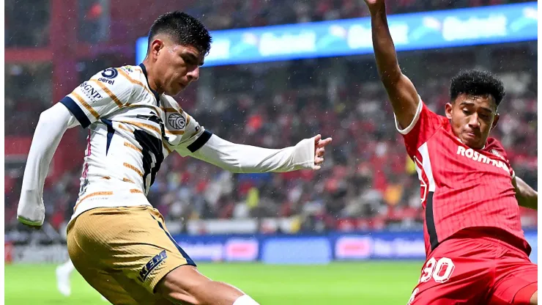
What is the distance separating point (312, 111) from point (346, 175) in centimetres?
512

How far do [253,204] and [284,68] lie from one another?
8908 millimetres

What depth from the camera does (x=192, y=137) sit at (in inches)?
332

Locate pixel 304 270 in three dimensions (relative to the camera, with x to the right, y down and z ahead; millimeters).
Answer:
(587, 2083, 27687)

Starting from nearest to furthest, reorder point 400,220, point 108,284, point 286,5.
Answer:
point 108,284
point 400,220
point 286,5

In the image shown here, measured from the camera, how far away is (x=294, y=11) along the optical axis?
146ft

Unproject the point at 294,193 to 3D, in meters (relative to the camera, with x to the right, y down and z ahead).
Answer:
(0.61, 1.06, 40.31)

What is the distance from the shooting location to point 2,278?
10672mm

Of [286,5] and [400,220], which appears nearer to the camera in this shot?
[400,220]

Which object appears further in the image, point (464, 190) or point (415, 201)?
point (415, 201)

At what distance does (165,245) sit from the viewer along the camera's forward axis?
22.5 feet

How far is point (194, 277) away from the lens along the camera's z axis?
6.64 meters

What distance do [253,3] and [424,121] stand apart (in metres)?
39.1

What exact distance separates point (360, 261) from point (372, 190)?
7278 millimetres

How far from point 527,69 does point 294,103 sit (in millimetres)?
7256

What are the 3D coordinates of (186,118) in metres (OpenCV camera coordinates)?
(-0.44, -0.18, 8.15)

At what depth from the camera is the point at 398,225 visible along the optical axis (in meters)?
33.5

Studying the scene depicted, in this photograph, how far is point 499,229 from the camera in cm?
744

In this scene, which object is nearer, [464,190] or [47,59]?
[464,190]

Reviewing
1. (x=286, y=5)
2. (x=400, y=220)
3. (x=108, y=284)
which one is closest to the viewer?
(x=108, y=284)

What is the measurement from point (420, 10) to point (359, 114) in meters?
4.18

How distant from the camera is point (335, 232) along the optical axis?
109ft

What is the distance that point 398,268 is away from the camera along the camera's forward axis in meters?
27.2
